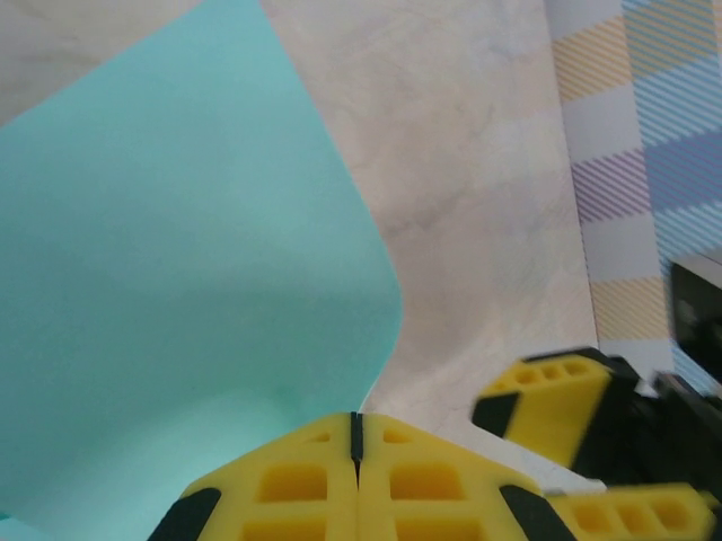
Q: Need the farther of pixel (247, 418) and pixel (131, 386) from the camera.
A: Pixel (247, 418) is the farther one.
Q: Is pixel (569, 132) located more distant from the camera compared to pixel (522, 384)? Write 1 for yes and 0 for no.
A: 1
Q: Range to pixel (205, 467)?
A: It's roughly 148 mm from the lens.
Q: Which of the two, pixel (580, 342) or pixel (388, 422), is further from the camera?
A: The farther one is pixel (580, 342).
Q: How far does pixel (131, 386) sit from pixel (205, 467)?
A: 39 mm or so.
